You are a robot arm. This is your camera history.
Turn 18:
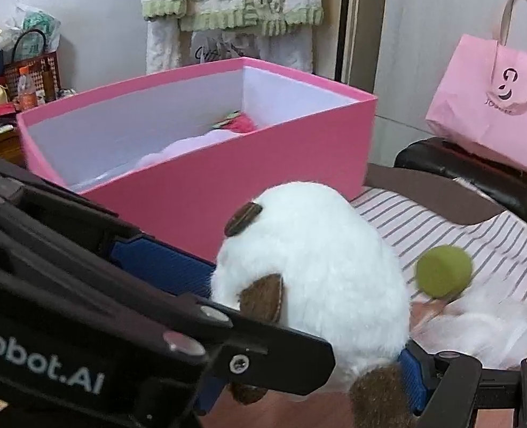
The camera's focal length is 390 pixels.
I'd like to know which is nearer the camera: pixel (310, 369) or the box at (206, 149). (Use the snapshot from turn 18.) Looks like pixel (310, 369).
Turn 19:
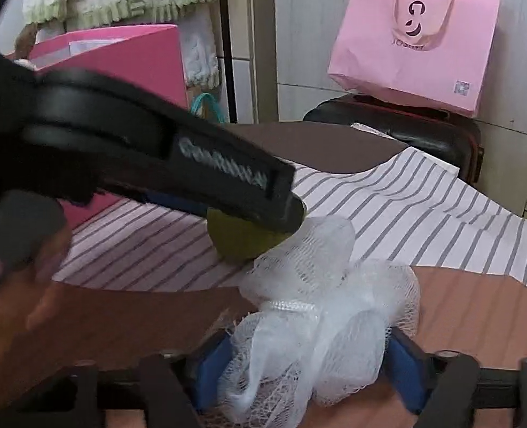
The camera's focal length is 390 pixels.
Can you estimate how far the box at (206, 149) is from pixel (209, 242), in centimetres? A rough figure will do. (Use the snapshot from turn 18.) It's about 7 cm.
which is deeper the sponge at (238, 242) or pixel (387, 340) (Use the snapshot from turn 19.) The sponge at (238, 242) lies farther out.
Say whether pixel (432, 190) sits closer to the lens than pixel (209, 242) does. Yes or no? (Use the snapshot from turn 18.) No.
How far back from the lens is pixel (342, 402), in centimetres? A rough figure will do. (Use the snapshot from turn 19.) 14 cm, roughly.
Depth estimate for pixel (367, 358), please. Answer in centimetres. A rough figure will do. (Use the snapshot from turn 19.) Around 11 cm.
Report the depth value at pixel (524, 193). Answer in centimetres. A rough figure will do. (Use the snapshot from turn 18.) Its depth is about 73 cm.
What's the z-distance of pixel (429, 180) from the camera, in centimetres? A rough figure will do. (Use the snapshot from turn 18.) Close to 51 cm.
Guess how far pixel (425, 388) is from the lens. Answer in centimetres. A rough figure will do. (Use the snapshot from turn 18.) Looks like 9 cm.
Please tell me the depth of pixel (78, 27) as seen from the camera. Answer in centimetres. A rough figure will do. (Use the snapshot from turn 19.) Depth: 91 cm.
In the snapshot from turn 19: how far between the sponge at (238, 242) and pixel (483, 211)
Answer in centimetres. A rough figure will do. Estimated: 21 cm.
